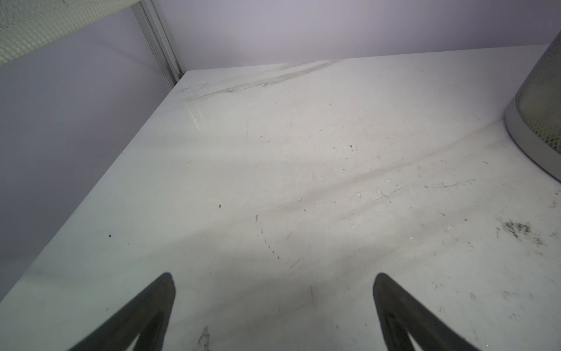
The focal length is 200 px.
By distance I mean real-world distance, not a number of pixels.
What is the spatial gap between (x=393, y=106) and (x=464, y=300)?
21.0cm

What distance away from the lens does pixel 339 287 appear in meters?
0.140

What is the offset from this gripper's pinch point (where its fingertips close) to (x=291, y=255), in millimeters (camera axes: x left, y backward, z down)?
(-14, -64, 11)

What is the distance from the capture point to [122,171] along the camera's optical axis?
0.804 ft

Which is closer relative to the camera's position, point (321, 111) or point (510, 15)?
point (321, 111)

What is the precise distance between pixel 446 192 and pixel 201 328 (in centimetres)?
22.4

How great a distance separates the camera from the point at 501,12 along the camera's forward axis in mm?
311

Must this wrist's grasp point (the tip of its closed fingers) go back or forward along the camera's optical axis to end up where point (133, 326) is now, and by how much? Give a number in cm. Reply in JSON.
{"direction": "back", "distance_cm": 2.6}

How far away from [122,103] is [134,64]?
83 mm

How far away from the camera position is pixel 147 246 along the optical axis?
0.179 meters

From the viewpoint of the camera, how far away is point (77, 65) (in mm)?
250

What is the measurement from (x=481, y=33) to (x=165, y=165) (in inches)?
20.96

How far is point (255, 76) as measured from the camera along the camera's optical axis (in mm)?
359

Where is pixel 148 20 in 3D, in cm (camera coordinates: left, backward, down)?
(23.0, -35.8, -25.8)

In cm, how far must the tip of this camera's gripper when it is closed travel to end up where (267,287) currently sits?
5.9

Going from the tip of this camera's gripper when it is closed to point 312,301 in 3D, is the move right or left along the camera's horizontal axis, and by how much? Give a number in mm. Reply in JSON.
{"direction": "right", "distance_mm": 26}

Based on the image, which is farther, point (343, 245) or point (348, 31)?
point (348, 31)

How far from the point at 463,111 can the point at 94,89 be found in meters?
0.473

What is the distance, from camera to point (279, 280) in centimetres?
14.8

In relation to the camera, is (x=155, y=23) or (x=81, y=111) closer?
(x=81, y=111)

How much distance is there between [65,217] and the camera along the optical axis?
8.59 inches

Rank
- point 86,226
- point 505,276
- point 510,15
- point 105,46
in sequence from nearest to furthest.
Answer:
point 505,276 < point 86,226 < point 105,46 < point 510,15

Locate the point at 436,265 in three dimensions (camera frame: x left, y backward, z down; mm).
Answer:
(-116, -141, 62)

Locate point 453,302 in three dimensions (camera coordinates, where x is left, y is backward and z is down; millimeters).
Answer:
(-115, -128, 78)

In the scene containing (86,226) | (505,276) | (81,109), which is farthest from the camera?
(81,109)

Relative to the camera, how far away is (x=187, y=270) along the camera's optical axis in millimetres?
161

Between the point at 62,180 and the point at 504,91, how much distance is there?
54.4cm
